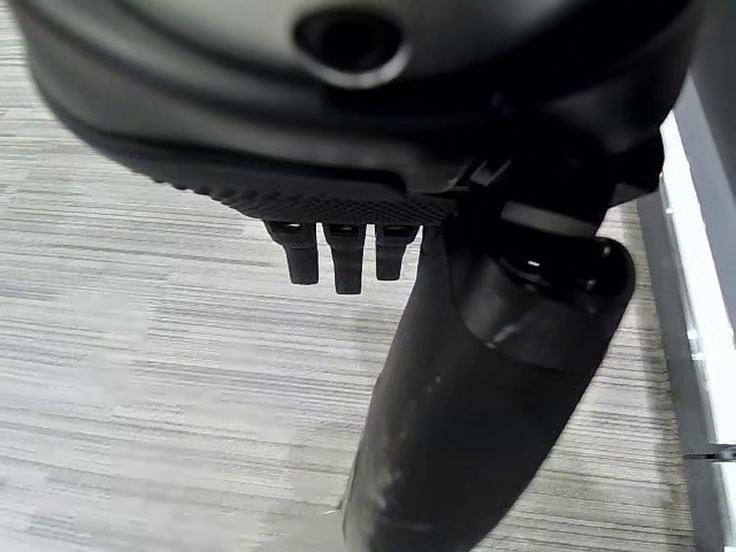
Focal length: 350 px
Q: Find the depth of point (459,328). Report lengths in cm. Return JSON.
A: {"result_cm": 7.4}
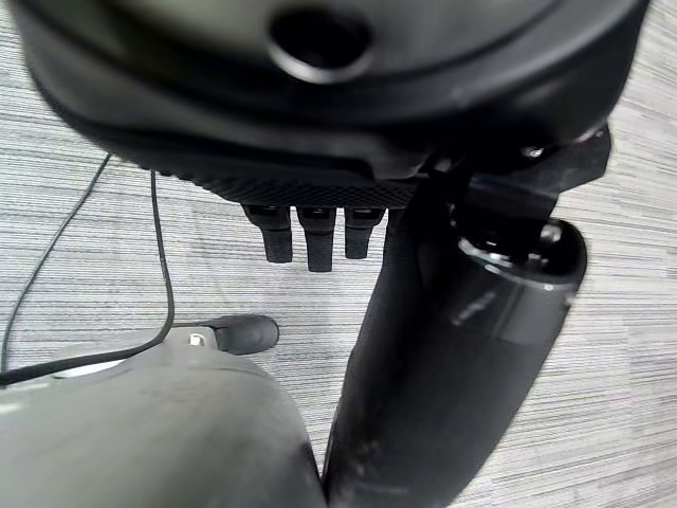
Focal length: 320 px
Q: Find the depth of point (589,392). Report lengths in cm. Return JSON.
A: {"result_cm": 81.8}
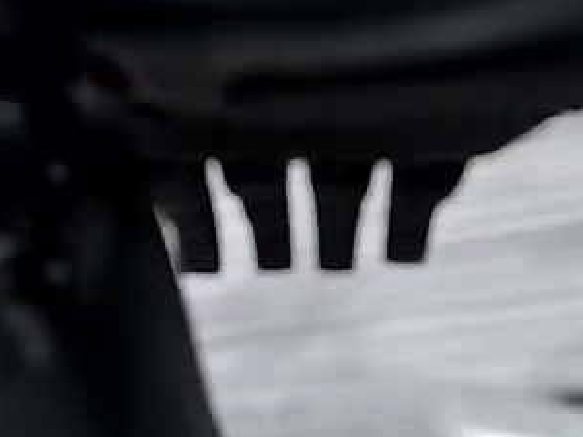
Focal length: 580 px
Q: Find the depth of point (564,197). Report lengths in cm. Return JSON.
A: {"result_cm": 61.1}
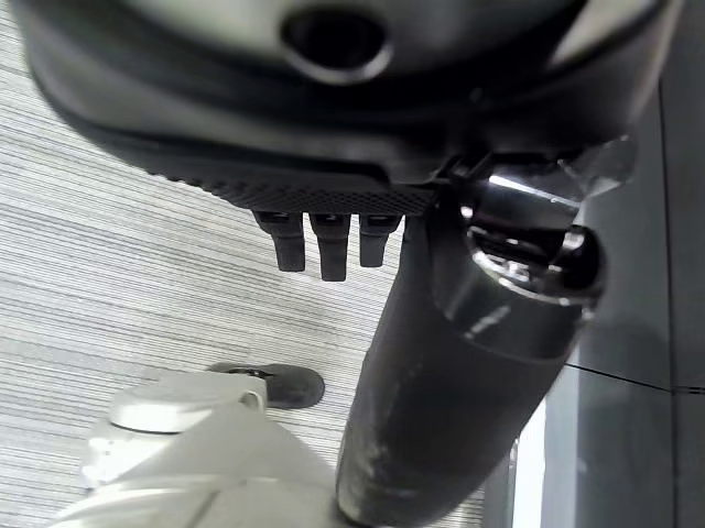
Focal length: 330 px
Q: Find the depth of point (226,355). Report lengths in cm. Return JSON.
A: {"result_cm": 54.0}
